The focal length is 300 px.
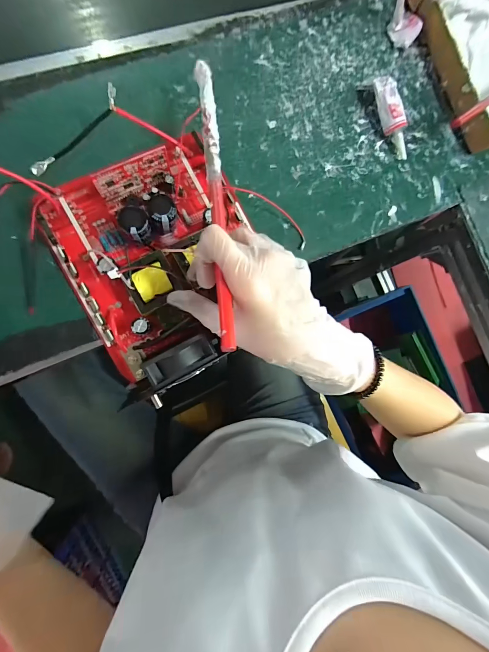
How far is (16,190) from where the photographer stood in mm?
277

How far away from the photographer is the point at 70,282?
0.933ft

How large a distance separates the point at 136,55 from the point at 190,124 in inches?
4.28

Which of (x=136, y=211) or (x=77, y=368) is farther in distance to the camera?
(x=77, y=368)

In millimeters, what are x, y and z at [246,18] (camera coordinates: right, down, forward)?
(2, -328, 321)

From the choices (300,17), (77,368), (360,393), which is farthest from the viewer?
(77,368)

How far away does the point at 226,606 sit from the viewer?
173 mm

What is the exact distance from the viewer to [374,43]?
0.344m

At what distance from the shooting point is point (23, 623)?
0.243 metres

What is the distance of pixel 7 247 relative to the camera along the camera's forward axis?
0.277 m

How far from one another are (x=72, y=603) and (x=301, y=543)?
23.4 centimetres

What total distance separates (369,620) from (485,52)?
0.567 meters

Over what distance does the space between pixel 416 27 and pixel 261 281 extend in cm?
38.6

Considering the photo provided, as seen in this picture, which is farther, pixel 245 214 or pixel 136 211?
pixel 245 214

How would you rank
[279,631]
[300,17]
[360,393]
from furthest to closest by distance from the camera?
[300,17] > [360,393] > [279,631]

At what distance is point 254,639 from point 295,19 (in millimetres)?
527

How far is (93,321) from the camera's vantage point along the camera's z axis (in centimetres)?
28.9

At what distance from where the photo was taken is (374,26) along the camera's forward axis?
343 millimetres

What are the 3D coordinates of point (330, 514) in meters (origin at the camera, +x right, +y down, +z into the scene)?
(0.059, 0.130, 0.207)

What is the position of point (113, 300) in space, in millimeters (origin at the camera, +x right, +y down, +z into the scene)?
(-129, -25, 295)

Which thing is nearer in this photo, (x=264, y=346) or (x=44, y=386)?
(x=264, y=346)

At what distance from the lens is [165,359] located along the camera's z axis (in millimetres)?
247

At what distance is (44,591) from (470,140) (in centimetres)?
63.5
